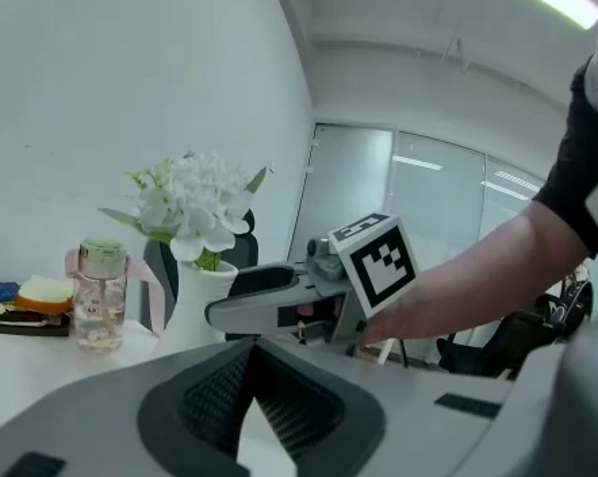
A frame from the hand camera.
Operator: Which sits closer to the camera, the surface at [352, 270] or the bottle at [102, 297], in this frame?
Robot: The surface at [352, 270].
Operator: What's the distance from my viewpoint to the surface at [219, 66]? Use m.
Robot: ~0.641 m.
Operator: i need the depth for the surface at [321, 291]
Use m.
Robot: ~0.172 m.
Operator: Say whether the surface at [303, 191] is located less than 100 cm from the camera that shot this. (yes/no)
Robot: No.
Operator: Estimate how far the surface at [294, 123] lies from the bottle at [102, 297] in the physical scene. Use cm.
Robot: ~183.0 cm.
